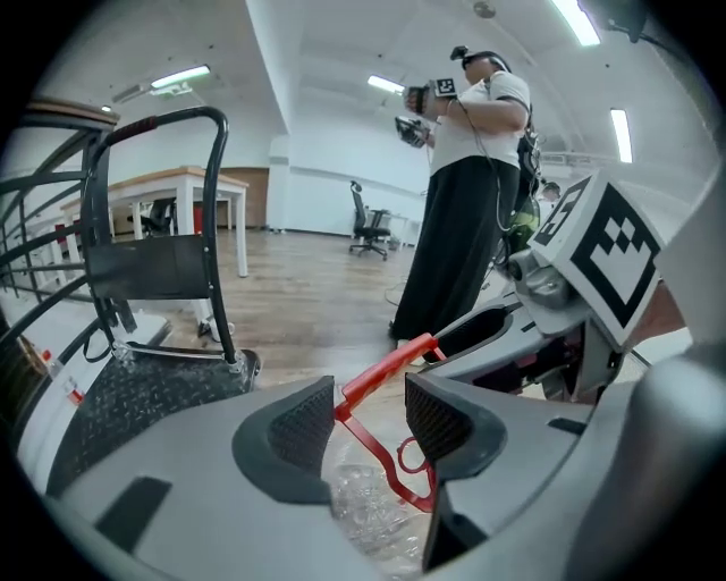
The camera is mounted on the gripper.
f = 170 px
Q1. For this image, is point (x=258, y=331) less than 1 m away from the camera? (yes/no)
A1. yes

Q2. For this image, determine the depth of point (x=415, y=196).
A2. 4.04 m

Q3. What's the camera's distance to point (x=231, y=234)?
A3. 2.75 m

Q4. Is it point (x=379, y=166) or point (x=284, y=150) that's farther from the camera?
A4. point (x=379, y=166)

Q5. Quick one: depth of point (x=303, y=259)?
A5. 1.96 m

Q6. Along the viewing direction, how far away is point (x=269, y=243)?
A6. 2.41 m

